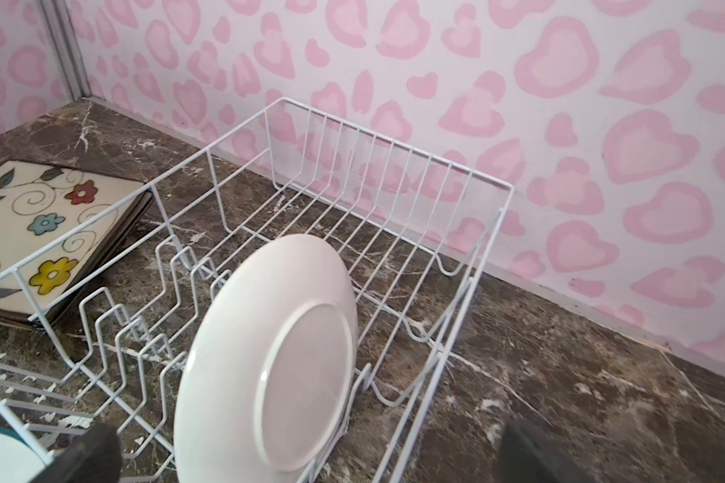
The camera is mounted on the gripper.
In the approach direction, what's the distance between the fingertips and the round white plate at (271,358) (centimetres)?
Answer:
That'd be 12.3 cm.
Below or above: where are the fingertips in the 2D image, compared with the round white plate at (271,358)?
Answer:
The fingertips appear below the round white plate at (271,358) in the 2D image.
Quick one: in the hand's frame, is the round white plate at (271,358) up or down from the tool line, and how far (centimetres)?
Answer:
Shift 9.5 cm down.
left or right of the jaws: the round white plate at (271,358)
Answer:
It's left for the round white plate at (271,358).
